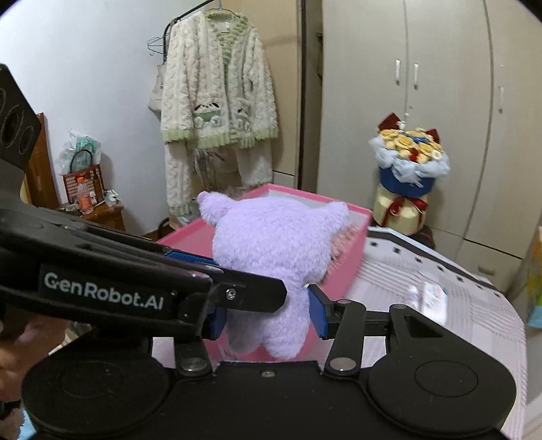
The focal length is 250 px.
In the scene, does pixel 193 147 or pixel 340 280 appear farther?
pixel 193 147

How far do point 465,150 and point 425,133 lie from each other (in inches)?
9.38

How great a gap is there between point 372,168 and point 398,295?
0.727 meters

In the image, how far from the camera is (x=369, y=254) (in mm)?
486

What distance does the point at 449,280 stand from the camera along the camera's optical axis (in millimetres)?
408

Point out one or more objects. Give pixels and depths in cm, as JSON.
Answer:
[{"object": "cardigan", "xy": [213, 112], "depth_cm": 94.6}, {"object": "pink box", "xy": [352, 250], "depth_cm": 32.1}, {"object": "toy", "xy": [274, 244], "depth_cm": 14.9}, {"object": "striped table", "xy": [474, 322], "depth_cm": 30.4}, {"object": "flower bouquet", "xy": [407, 169], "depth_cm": 63.4}]

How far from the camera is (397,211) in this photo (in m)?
0.767

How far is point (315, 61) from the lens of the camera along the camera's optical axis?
1.078 m

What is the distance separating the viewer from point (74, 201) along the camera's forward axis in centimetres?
104.5

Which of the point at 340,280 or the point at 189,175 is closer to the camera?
the point at 340,280

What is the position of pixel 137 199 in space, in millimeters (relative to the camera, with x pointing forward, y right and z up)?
(1484, -851, 231)

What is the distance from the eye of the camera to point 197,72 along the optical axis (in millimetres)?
845

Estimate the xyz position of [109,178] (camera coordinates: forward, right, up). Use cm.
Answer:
(128.5, -95.3, 34.1)

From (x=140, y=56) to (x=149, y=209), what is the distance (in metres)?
1.025

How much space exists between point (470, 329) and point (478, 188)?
2.403 ft

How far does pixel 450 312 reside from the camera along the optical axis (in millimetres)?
329

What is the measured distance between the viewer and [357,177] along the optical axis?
1.016 m

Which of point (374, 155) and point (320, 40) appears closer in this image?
point (374, 155)
